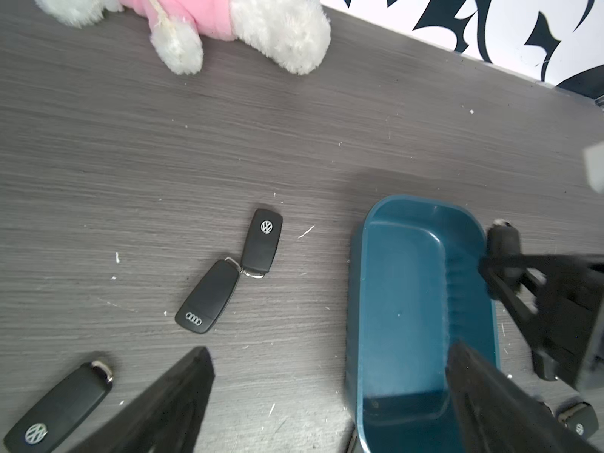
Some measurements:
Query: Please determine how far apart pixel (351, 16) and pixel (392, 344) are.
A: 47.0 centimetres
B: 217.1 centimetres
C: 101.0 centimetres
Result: A
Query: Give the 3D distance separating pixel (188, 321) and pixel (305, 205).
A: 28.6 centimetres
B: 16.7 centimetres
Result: B
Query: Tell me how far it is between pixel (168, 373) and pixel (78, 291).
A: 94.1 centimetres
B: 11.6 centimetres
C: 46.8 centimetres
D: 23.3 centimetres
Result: D
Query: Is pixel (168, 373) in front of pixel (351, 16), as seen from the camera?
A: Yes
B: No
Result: A
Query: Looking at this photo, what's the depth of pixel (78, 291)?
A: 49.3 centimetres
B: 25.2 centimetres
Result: B
